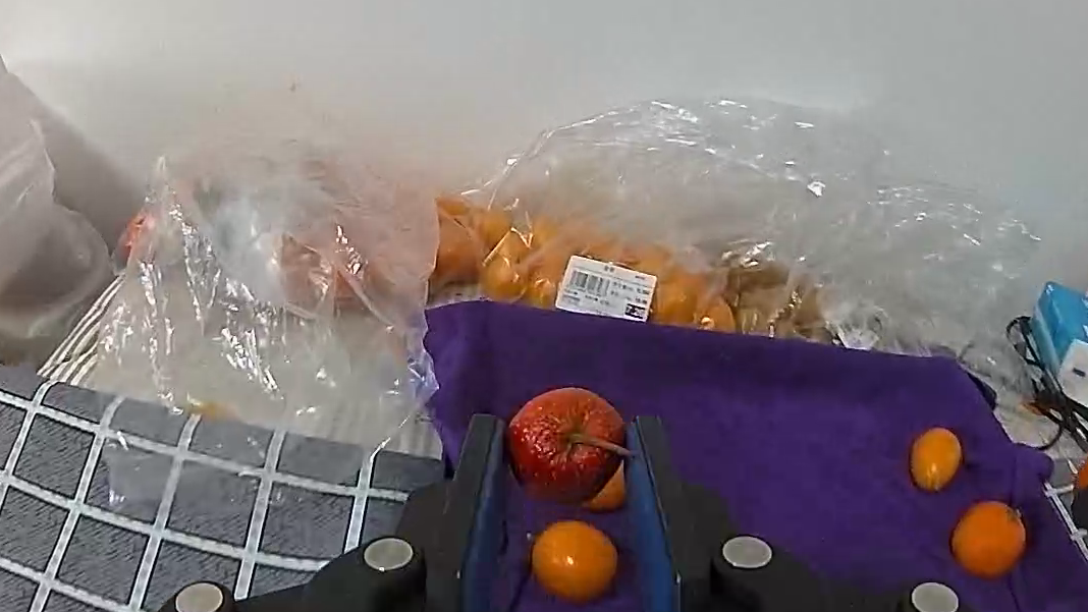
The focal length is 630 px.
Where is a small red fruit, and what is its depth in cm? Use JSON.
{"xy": [564, 439], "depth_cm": 11.2}
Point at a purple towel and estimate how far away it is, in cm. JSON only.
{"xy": [803, 434], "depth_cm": 33.4}
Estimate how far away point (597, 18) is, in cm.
41.7
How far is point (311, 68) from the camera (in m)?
0.419
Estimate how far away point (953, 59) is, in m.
0.434
